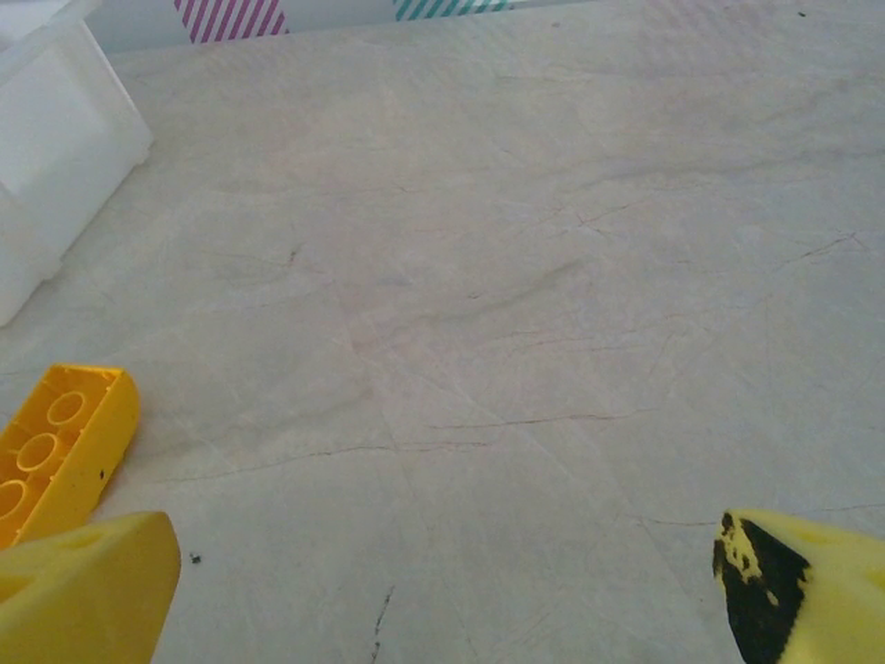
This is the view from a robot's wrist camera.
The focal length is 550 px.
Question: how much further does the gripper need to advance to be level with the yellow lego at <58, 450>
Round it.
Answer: 0.07m

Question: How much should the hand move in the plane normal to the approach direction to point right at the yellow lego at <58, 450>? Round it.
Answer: left 0.12m and down 0.04m

